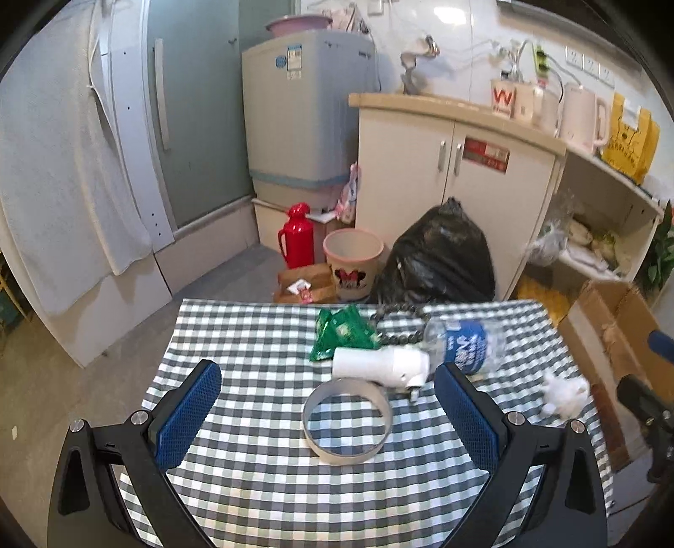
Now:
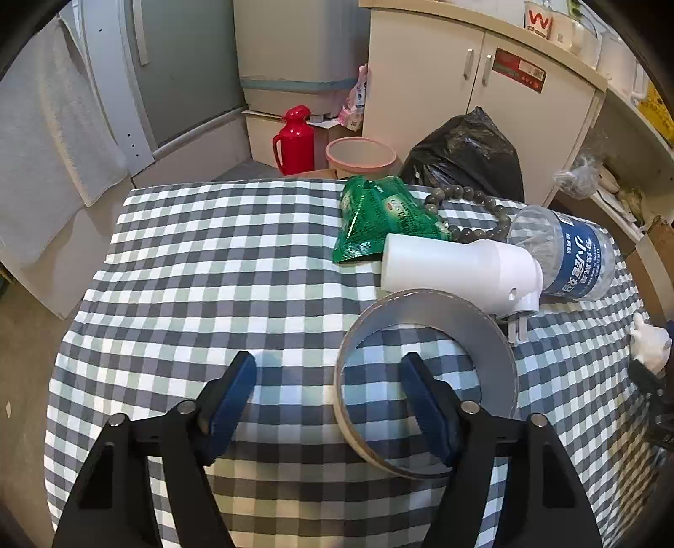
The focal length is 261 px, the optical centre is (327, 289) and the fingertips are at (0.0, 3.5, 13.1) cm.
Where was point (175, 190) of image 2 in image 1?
[216, 306]
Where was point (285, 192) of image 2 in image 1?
[285, 316]
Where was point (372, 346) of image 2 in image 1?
[325, 404]
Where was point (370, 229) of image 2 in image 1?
[329, 344]
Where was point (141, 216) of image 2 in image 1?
[194, 321]
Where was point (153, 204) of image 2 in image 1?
[202, 314]
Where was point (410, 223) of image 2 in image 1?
[352, 339]
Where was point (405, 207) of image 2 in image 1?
[349, 330]
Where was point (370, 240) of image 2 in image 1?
[329, 349]
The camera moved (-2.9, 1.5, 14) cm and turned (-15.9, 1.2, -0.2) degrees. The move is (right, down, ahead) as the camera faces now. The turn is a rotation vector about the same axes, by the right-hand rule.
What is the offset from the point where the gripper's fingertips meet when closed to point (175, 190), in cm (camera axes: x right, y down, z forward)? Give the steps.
Same point in image 1: (216, 306)
Lens distortion: too large to triangulate
Depth by eye ≈ 18.0 cm
Right of the camera ≈ -12.7 cm
Down from the camera ≈ -8.3 cm
From the fingertips = (right, down, depth) - fingertips = (-12.7, -8.3, 18.0) - (0.0, 3.5, 13.1) = (-12.7, -11.8, 4.9) cm
Would the fingertips close on that exact spot? no
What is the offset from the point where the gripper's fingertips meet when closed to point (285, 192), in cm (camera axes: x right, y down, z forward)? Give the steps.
Same point in image 1: (285, 316)
Lens distortion: too large to triangulate
Depth by eye ≈ 18.2 cm
Right of the camera ≈ -3.1 cm
Down from the camera ≈ -7.2 cm
From the fingertips = (right, down, depth) - fingertips = (-3.1, -7.2, 18.2) - (0.0, 3.5, 13.1) = (-3.1, -10.7, 5.1) cm
Would the fingertips close on that exact spot? no
